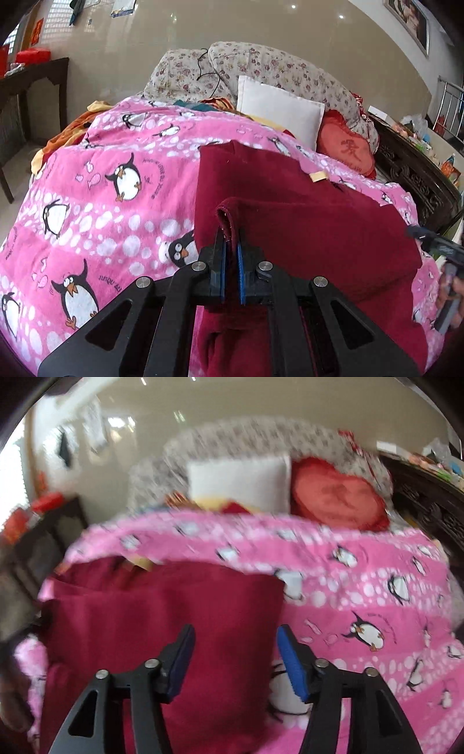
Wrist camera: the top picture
Find the distance between the red heart cushion near (348,151) and the camera. [millimetres] Just the number. 685
Depth of the white pillow near (279,116) minus depth of point (123,109)? [millimetres] Just the number. 303
At what distance from the camera does point (229,106) appear? [millimetres] Just the number. 618
What's the z-distance of point (310,211) from the camera? [millimetres] Just the number. 170
From this vantage point, how far off is point (224,277)? [millimetres] Just the number. 74
